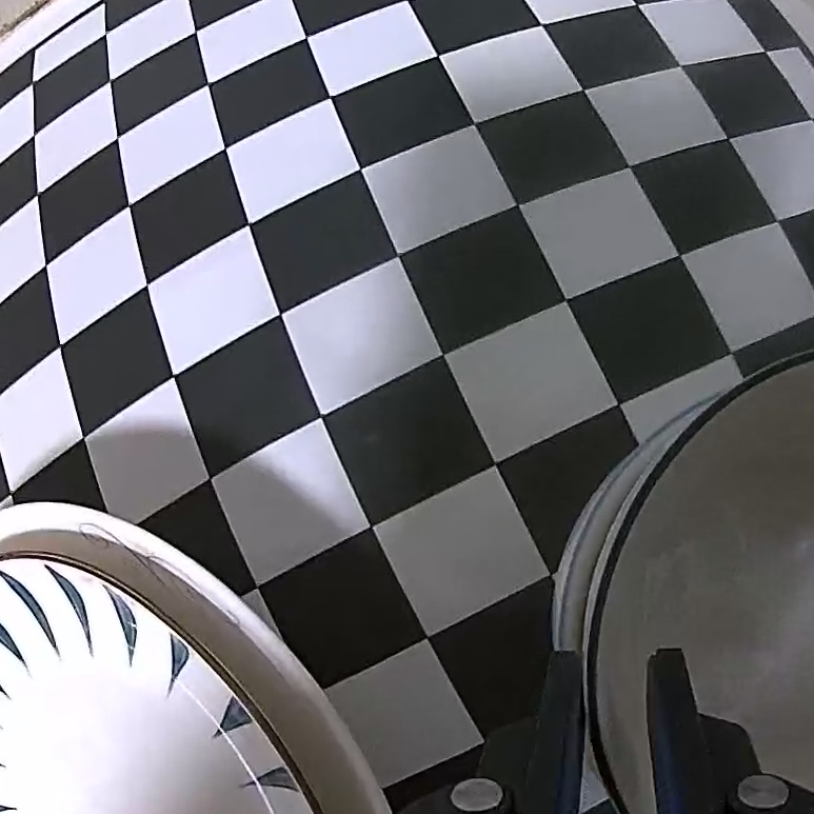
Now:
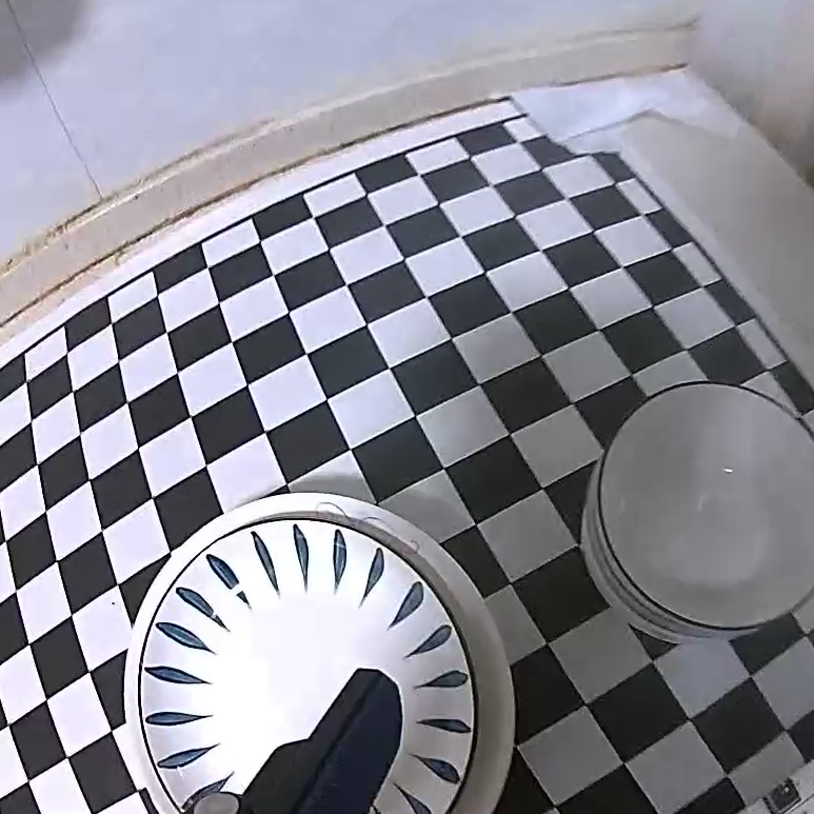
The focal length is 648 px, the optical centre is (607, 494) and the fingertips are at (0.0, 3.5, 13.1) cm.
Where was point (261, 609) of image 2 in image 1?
[41, 671]
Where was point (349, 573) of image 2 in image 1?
[144, 648]
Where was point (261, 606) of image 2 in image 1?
[41, 668]
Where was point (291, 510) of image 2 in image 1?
[43, 540]
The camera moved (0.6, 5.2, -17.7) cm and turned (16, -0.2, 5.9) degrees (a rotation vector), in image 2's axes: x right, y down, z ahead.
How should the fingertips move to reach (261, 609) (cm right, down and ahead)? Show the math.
Same point in image 1: (41, 671)
Lens distortion: too large to triangulate
Estimated depth ≈ 31.7 cm
Right of the camera ≈ -19.1 cm
Down from the camera ≈ 6.3 cm
From the fingertips = (right, down, depth) - fingertips = (-19.1, 6.3, 31.7) - (0.0, 3.5, 13.1) = (-19.1, 2.8, 18.6) cm
If I closed now, would that point be between the fingertips? no
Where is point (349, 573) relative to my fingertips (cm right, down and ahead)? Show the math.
Same point in image 1: (144, 648)
Lens distortion: noticeable, but triangulation still works here
Corrected for the turn = (144, 648) rotated by (-16, 0.2, -5.9) degrees = (119, 914)
Shift in y = 914 - 573 = 341 px
Pixels from centre = 914 - 494 = 420 px
Depth = (focal length * move down - pixels from centre * move ahead) / shift = (648 * 5.2 - 420 * (-17.7)) / 341 = (3369.6 - (-7434)) / 341 = 10803.6 / 341 = 31.7 cm
Right of the camera ≈ -13.5 cm
Down from the camera ≈ 4.1 cm
From the fingertips = (right, down, depth) - fingertips = (-13.5, 4.1, 31.7) - (0.0, 3.5, 13.1) = (-13.5, 0.6, 18.6) cm
If I closed now, would that point be between the fingertips? no
